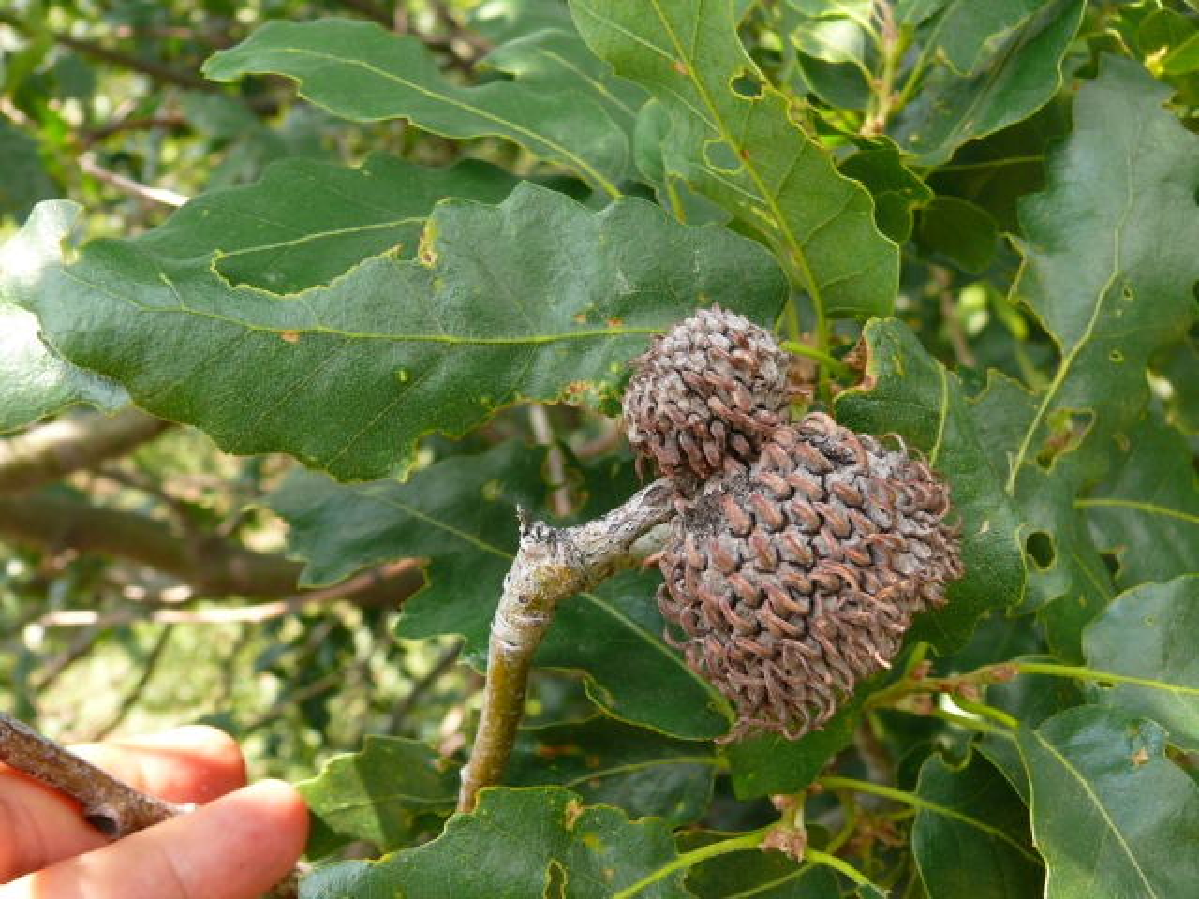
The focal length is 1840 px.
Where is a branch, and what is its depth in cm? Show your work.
Pixel: (536, 607)
Endpoints: (458, 806), (660, 480)
Apparent size = √((660 − 458)² + (806 − 480)²) = 384 px
Actual size ≈ 5.5 cm
Distance from the camera = focal length × actual size ÷ apparent size = 1840 × 5.5 ÷ 384 = 26.4 cm
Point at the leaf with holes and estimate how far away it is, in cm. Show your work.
Pixel: (398, 324)
Endpoints: (66, 358), (785, 285)
Apparent size = √((785 − 66)² + (358 − 285)²) = 723 px
Actual size ≈ 11.0 cm
Distance from the camera = focal length × actual size ÷ apparent size = 1840 × 11.0 ÷ 723 = 28.0 cm
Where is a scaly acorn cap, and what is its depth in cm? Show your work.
Pixel: (804, 570)
Endpoints: (714, 682), (902, 446)
Apparent size = √((902 − 714)² + (682 − 446)²) = 302 px
Actual size ≈ 4.2 cm
Distance from the camera = focal length × actual size ÷ apparent size = 1840 × 4.2 ÷ 302 = 25.6 cm
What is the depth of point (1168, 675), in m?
0.300
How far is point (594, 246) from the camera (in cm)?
28.5
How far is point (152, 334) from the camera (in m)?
0.268
